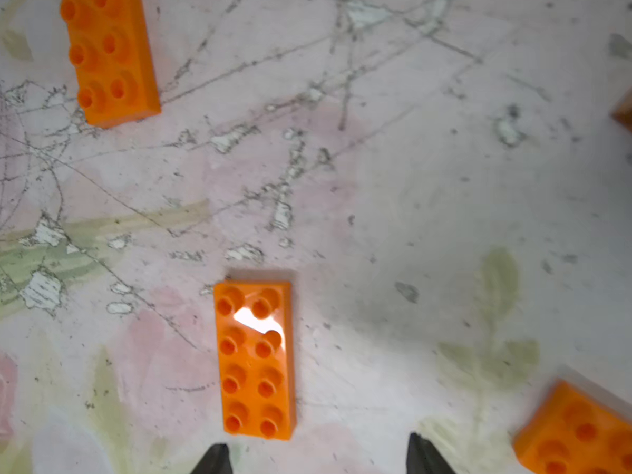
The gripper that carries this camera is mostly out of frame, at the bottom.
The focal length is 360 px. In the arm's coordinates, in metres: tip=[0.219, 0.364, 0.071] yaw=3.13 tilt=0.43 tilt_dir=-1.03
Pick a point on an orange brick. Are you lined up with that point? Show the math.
Orange brick: pixel (252, 358)
Where the gripper would land: (349, 374)
Offset right in the picture ≈ -0.041 m
Offset up in the picture ≈ 0.007 m
Picture right, in the arm's axes = (cos(yaw), sin(yaw)) = (cos(3.13), sin(3.13)) = (-1.000, 0.012)
Picture up, in the arm's axes = (-sin(yaw), cos(yaw)) = (-0.012, -1.000)
Move = offset right × picture right + offset up × picture up = -0.041 × (-1.000, 0.012) + 0.007 × (-0.012, -1.000) = (0.041, -0.007) m
New position = tip + move = (0.219, 0.364) + (0.041, -0.007) = (0.260, 0.357) m
Length of the move = √(0.041² + (-0.007)²) = 0.042 m
Lined up (within 0.02 m)? 0.042 ≥ 0.02, so no
